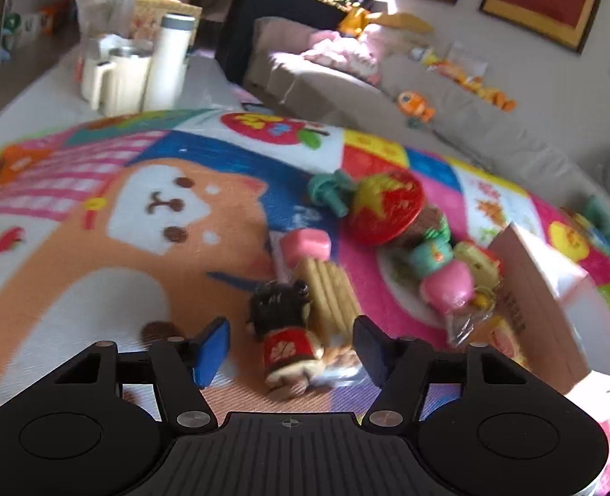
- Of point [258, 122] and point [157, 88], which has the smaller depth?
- Point [258, 122].
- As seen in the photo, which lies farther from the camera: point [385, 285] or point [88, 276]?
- Point [385, 285].
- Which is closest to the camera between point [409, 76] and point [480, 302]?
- Point [480, 302].
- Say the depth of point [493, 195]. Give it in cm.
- 47.2 cm.
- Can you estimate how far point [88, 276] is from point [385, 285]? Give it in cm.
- 20.4 cm.
